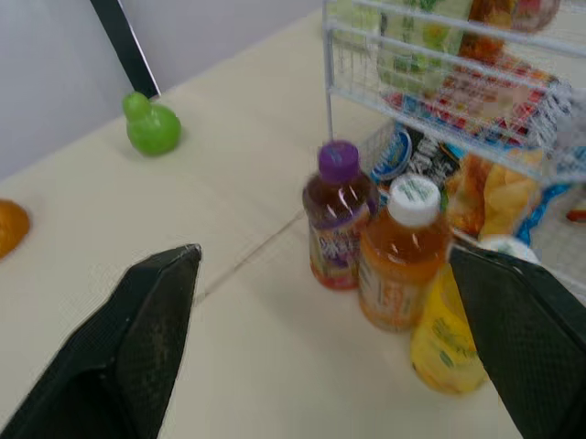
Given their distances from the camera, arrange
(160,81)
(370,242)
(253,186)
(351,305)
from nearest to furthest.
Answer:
(370,242)
(351,305)
(253,186)
(160,81)

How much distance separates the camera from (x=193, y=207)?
445 mm

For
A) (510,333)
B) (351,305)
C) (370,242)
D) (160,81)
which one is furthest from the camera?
(160,81)

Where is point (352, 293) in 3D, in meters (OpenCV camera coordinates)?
(0.055, 0.069, 0.347)

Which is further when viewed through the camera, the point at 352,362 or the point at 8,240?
the point at 8,240

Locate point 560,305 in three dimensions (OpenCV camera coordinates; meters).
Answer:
(0.048, 0.015, 0.065)

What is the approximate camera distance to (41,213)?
1.537ft

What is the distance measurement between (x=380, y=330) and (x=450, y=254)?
0.24m

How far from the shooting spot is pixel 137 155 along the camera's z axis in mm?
525

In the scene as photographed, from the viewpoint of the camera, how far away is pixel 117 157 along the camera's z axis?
0.53m

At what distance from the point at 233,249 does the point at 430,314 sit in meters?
0.23

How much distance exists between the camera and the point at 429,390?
285 mm

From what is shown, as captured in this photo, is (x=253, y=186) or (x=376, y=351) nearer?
(x=376, y=351)

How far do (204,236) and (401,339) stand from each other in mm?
237

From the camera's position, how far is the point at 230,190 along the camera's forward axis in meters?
0.46

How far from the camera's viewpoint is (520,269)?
0.247 feet

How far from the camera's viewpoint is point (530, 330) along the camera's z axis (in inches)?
2.68

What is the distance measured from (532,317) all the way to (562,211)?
0.38 metres

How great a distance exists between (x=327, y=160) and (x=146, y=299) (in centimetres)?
20.0

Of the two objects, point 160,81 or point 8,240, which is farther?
point 160,81

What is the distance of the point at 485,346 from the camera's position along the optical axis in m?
0.08

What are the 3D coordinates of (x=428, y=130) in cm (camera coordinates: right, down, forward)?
(9.8, -6.8, 26.4)

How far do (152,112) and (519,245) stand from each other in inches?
18.33
